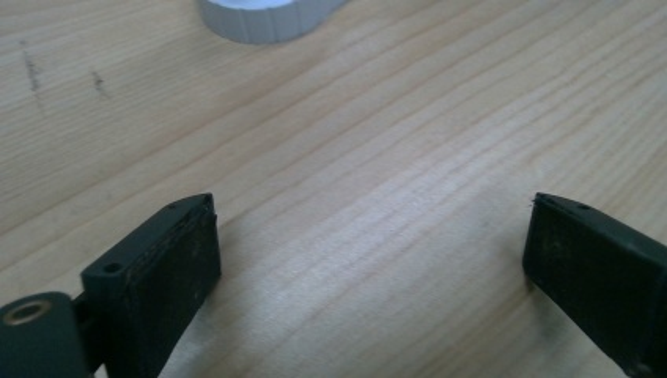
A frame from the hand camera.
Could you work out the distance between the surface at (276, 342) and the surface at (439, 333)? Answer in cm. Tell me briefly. ~4.3 centimeters
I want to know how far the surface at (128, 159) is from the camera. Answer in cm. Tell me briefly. It's roughly 11.3 centimeters from the lens.
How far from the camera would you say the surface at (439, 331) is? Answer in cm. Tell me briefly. 9.0 centimeters.
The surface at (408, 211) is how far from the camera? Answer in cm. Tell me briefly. The surface at (408, 211) sits about 10.4 centimeters away.
